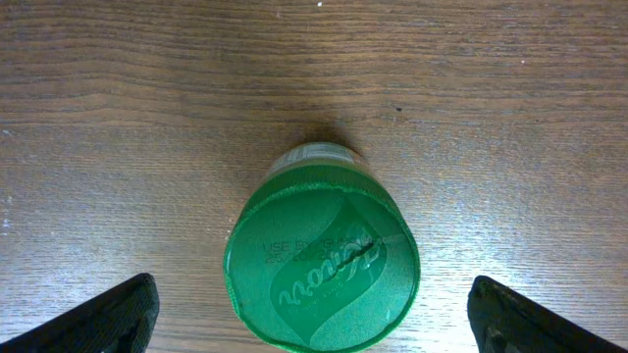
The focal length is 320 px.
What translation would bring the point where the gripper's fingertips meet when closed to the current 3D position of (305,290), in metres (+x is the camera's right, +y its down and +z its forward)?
(-0.002, 0.005, 0.014)

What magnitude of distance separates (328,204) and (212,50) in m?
0.114

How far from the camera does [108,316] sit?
0.241ft

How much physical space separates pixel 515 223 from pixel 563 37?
10.3 cm

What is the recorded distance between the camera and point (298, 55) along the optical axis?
167 millimetres

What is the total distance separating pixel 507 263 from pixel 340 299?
0.141 metres

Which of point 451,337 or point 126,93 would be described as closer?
point 126,93

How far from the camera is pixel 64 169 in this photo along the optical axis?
0.608 feet

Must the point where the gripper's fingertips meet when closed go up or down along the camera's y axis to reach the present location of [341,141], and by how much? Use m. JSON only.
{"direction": "up", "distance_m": 0.054}

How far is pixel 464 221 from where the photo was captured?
7.43 inches

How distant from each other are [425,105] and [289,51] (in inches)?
3.08

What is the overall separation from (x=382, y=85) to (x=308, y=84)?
3.9 centimetres

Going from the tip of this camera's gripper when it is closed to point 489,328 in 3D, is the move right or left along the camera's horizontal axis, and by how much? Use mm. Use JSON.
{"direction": "right", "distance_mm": 48}

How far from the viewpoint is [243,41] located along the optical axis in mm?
166

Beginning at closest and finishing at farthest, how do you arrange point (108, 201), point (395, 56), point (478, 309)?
1. point (478, 309)
2. point (395, 56)
3. point (108, 201)

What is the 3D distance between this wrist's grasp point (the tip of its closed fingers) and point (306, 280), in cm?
1.4

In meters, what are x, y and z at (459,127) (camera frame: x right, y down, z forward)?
(0.082, -0.026, 0.175)

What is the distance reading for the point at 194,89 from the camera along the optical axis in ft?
0.566

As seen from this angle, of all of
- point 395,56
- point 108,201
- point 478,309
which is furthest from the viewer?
point 108,201

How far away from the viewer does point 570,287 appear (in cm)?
19.9

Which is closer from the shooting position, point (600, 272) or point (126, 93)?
point (126, 93)

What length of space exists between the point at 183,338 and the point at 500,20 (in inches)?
10.60

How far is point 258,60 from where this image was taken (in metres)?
0.168

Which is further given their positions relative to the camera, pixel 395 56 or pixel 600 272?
pixel 600 272

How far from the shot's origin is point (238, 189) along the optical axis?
0.612ft

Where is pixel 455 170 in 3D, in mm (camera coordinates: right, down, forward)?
(83, -3, 181)

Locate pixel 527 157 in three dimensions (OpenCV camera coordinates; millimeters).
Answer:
(122, -10, 179)
